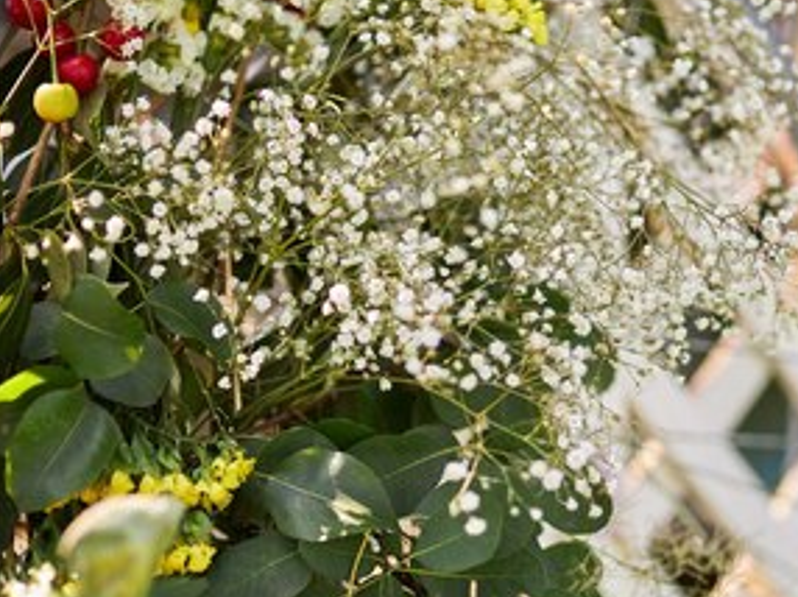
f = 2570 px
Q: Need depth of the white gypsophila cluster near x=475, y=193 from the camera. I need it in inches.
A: 40.8
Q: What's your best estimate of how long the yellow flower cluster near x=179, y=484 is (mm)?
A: 62
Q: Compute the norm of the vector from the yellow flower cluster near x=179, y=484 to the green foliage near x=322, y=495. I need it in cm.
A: 5.2
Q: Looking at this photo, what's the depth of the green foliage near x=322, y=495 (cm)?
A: 94.6
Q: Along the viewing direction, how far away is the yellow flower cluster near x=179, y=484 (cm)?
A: 93.7
